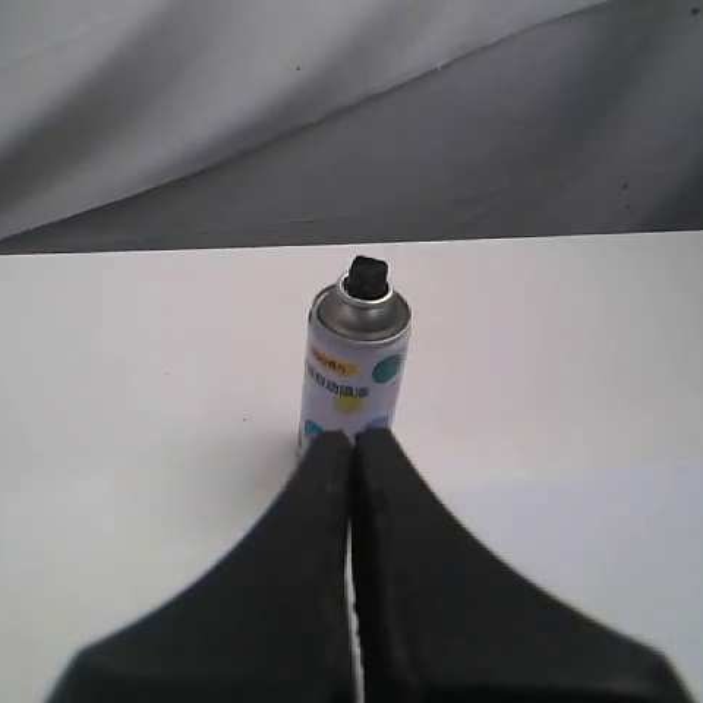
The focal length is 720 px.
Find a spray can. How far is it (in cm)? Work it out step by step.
Position in the image: (359, 318)
Opposite edges: (307, 353), (403, 362)
Span in the image = sqrt((403 - 307)**2 + (362 - 353)**2) = 96 px
True span ~ 5.5 cm
Depth = focal length * true span / span in the image = 720 * 5.5 / 96 = 41.2 cm
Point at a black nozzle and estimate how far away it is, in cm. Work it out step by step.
Position in the image: (366, 284)
Opposite edges: (366, 257), (366, 299)
Span in the image = 299 - 257 = 42 px
True span ~ 2.3 cm
Depth = focal length * true span / span in the image = 720 * 2.3 / 42 = 39.4 cm
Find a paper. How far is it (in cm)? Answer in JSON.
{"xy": [678, 555], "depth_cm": 45.5}
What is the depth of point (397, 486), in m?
0.101
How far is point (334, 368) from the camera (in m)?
0.399
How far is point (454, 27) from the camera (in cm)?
89.6
